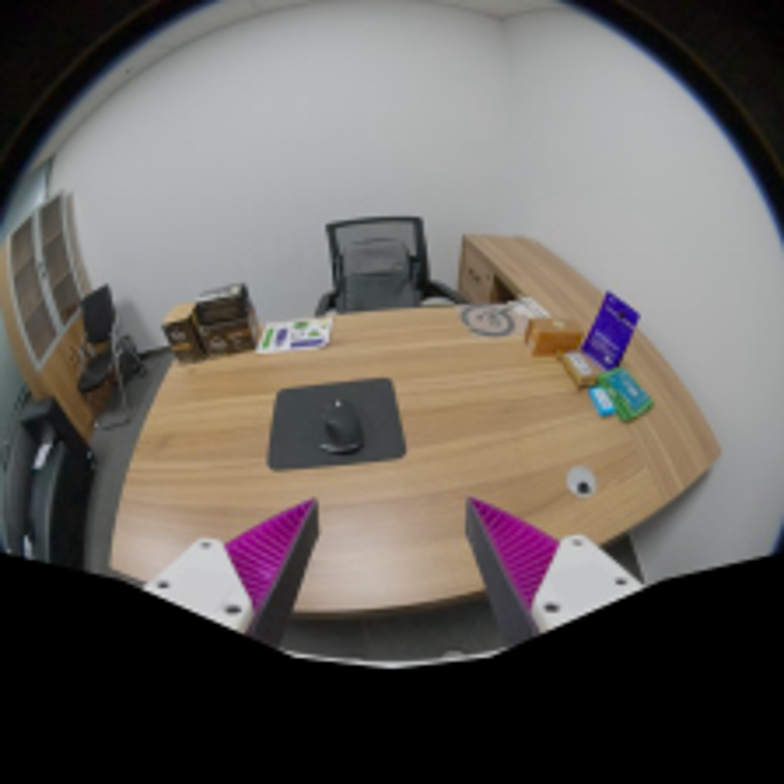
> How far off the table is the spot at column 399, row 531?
Its height is 0 millimetres.
